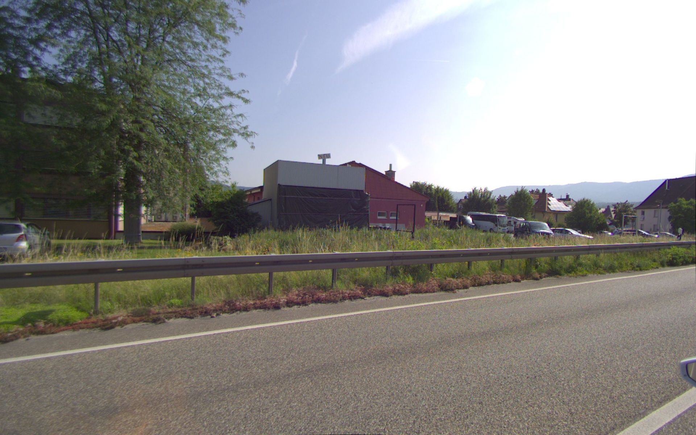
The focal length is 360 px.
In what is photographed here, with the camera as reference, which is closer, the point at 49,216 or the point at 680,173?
the point at 49,216

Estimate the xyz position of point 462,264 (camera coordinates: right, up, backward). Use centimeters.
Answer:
(290, -112, -927)

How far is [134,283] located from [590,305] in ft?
27.0

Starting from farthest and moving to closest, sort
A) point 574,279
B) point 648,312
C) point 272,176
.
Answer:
1. point 272,176
2. point 574,279
3. point 648,312

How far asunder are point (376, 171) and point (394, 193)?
2630 mm

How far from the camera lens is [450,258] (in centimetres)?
847

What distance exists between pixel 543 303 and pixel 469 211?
61.2m

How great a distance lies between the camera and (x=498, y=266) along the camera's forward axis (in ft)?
32.5

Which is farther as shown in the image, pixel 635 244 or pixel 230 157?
pixel 230 157

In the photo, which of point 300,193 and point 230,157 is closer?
point 230,157

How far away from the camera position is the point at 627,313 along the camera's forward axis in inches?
238

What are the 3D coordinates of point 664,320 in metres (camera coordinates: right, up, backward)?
(4.97, -1.53, -5.65)

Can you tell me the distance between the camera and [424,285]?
7813mm

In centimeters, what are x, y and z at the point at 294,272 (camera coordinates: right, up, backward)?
(-117, -104, -746)

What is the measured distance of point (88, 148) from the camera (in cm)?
1560

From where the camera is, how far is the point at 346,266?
8.19 m

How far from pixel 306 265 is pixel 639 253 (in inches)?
545

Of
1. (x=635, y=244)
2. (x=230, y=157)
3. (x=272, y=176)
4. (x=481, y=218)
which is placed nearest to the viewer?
(x=635, y=244)

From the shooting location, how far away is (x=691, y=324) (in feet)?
17.9

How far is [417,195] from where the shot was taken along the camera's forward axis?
33767mm

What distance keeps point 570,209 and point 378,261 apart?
74.3 meters

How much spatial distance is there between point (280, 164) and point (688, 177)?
88.6 m

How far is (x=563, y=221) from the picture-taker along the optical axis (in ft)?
233
